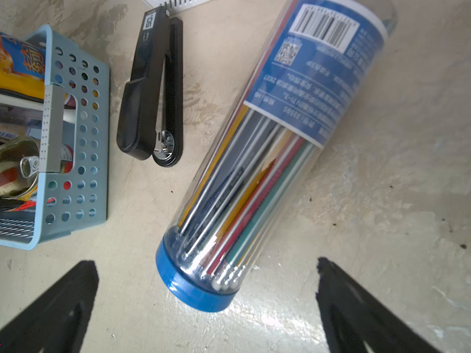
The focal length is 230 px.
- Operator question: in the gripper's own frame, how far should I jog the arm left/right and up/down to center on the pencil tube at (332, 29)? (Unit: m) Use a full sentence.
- The in-plane displacement from the gripper axis to the pencil tube at (332, 29) amounts to 0.068 m right and 0.084 m up.
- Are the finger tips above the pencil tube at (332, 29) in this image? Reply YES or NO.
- NO.
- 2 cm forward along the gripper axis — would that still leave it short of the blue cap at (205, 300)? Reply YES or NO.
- YES
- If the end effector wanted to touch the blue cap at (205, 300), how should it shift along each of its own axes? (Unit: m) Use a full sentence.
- In the end effector's own frame, reaching the blue cap at (205, 300) takes a move of 0.001 m left, 0.065 m down and 0.030 m forward.
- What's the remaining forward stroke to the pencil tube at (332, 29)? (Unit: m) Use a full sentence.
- The fingertips would come level with the pencil tube at (332, 29) after a forward move of 0.077 m.
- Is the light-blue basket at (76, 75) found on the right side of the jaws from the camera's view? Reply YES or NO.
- NO
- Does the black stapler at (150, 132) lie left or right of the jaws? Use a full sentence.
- Relative to the end effector, the black stapler at (150, 132) falls on the left.
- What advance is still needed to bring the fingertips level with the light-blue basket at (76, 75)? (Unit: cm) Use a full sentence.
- The remaining forward travel before the fingers are even with the light-blue basket at (76, 75) is 20.7 cm.
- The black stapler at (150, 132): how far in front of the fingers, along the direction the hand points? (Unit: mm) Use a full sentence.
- The fingertips would come level with the black stapler at (150, 132) after a forward move of 127 mm.
